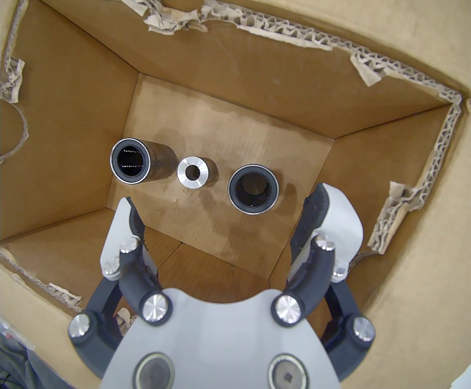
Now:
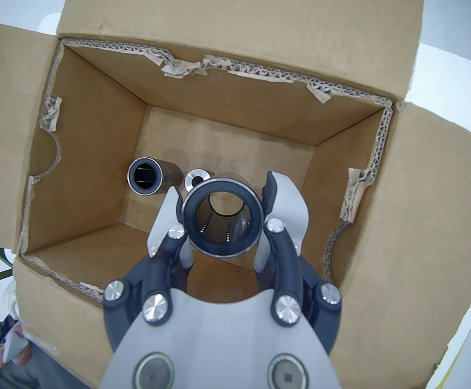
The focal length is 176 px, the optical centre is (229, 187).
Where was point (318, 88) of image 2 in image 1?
[366, 63]
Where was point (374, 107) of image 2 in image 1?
[437, 100]
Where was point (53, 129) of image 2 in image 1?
[15, 100]
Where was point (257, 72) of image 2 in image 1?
[280, 30]
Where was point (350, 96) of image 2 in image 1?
[409, 81]
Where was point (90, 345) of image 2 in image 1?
[63, 348]
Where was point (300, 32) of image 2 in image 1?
out of view
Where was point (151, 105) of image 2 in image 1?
[143, 73]
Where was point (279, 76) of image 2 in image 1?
[311, 38]
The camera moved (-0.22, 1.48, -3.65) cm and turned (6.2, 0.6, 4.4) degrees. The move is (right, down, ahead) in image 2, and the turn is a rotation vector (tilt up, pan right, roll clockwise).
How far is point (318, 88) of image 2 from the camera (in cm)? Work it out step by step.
In image 1: (366, 63)
Lens distortion: too large to triangulate
Estimated depth ≈ 12.5 cm
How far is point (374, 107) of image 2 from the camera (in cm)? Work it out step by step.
In image 1: (437, 100)
Lens distortion: too large to triangulate
Estimated depth ≈ 12.1 cm
